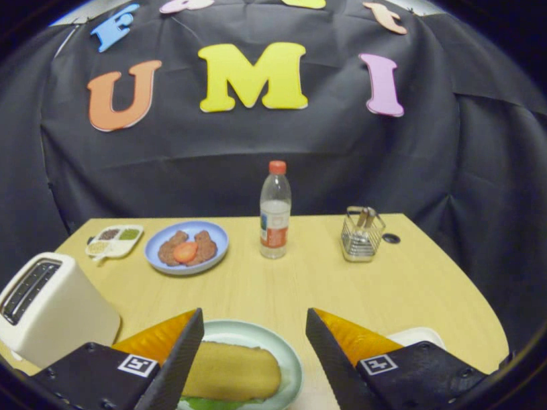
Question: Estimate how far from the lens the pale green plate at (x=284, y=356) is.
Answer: 218 millimetres

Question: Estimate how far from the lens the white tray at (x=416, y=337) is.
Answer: 216 millimetres

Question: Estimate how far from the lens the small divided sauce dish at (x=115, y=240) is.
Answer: 474 millimetres

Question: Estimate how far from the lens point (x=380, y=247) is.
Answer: 496 millimetres

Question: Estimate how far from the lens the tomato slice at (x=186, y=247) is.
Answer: 454 millimetres

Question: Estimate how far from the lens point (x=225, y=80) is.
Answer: 595 millimetres

